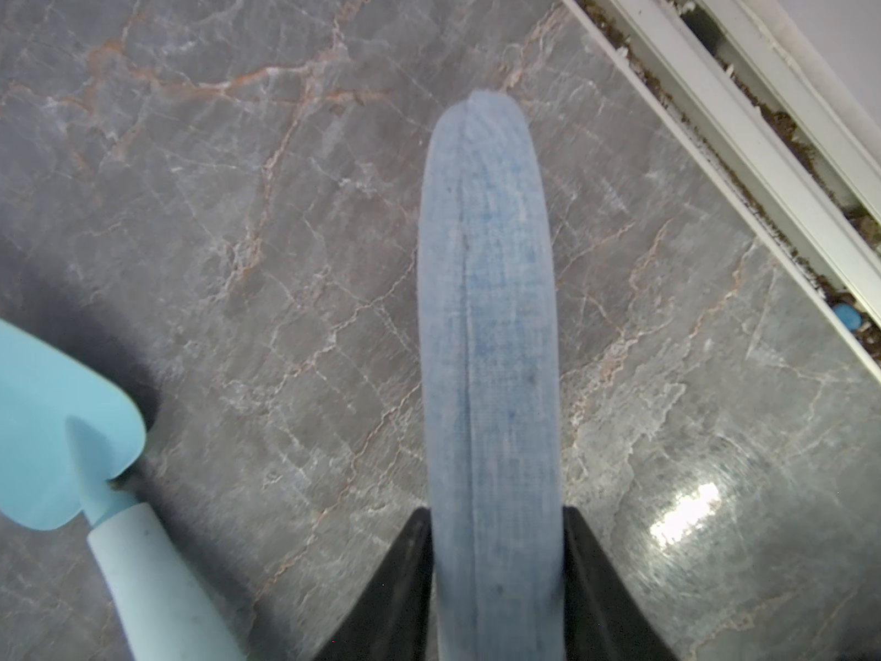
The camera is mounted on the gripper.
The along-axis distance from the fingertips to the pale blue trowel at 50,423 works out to 39 millimetres.
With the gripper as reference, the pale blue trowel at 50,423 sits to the left.
